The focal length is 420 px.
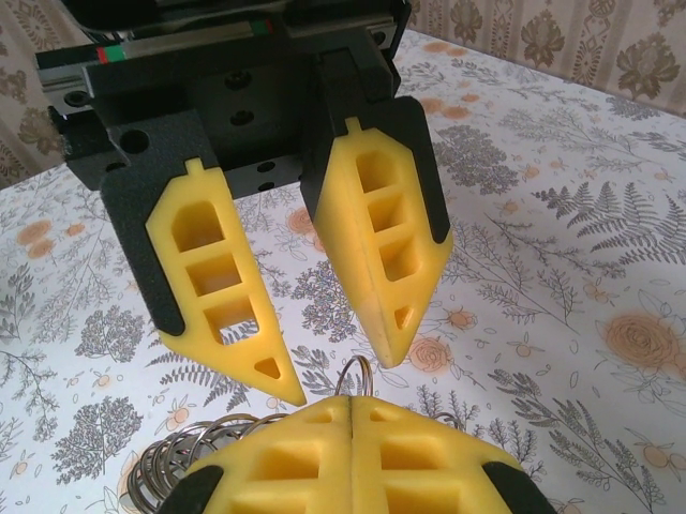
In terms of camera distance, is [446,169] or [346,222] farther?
[446,169]

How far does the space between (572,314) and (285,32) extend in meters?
0.286

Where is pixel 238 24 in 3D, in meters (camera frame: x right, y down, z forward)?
(-0.027, -0.059, 0.105)

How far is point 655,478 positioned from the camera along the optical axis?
228mm

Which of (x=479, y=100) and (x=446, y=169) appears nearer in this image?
(x=446, y=169)

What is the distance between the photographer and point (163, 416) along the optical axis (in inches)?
11.80

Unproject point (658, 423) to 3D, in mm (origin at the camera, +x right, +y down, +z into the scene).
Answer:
(186, 99, 246)

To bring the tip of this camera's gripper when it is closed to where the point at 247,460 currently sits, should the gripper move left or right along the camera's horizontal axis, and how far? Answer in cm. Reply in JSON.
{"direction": "left", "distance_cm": 1.7}

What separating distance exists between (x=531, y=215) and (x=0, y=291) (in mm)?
525

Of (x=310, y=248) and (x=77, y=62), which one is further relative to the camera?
(x=310, y=248)

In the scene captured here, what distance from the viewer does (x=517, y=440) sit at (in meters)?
0.252

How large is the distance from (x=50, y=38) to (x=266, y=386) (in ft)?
2.275

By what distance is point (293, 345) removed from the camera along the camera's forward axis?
1.062 feet

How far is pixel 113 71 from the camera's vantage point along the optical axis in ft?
0.304

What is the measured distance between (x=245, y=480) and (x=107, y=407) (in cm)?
31.1

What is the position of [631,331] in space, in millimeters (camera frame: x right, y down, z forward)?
(198, 52, 287)

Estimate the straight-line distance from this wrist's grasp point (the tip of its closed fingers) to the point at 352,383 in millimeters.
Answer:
208

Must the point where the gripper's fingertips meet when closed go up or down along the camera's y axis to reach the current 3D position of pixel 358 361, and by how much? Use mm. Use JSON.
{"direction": "down", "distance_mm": 39}

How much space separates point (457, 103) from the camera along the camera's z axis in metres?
0.528

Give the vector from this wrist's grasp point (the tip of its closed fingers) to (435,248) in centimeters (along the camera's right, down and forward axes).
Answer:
(2.3, -3.8, 1.9)

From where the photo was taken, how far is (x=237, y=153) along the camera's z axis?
134 millimetres

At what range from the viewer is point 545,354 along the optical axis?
0.936ft

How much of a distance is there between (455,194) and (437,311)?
140 millimetres

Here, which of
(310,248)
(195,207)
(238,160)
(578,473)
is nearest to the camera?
(195,207)

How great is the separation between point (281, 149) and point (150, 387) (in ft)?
0.839

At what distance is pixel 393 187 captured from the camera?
109 millimetres

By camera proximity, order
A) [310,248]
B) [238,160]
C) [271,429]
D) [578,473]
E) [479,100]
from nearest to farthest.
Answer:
1. [271,429]
2. [238,160]
3. [578,473]
4. [310,248]
5. [479,100]
